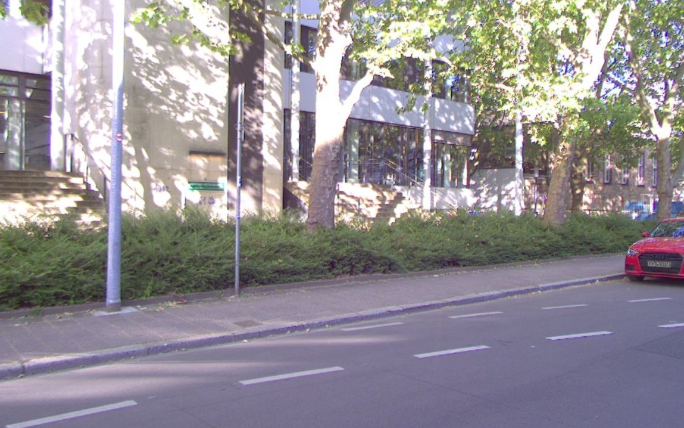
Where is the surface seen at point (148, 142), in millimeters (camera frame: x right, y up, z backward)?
(-5537, 1974, -16625)

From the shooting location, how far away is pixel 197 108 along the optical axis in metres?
17.6

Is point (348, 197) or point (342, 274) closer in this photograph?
point (342, 274)

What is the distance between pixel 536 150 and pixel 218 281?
3595cm

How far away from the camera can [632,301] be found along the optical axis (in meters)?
10.1

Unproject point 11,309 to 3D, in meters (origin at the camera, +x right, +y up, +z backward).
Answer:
(-4.13, -1.14, -7.23)

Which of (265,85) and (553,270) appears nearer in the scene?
(553,270)

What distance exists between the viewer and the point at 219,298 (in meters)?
8.86

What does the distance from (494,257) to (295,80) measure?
10467 mm

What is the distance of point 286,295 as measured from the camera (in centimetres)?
928

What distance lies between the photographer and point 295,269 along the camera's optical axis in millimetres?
10343

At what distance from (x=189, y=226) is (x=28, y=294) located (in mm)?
3420

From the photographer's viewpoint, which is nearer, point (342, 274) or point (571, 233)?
point (342, 274)

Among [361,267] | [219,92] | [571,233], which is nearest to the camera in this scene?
[361,267]

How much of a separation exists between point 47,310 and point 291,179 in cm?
1391

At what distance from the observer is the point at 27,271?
25.0ft

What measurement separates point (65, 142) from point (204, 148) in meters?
4.00

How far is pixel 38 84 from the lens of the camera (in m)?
23.7

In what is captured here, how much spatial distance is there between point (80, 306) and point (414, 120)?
25.5 metres

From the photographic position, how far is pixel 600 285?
12.3 m

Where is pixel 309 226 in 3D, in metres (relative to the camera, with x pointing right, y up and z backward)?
(-0.65, -0.23, -11.56)

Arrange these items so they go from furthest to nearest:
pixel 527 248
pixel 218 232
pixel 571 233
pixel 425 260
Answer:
pixel 571 233 > pixel 527 248 > pixel 425 260 > pixel 218 232

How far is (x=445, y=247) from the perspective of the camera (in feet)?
43.1
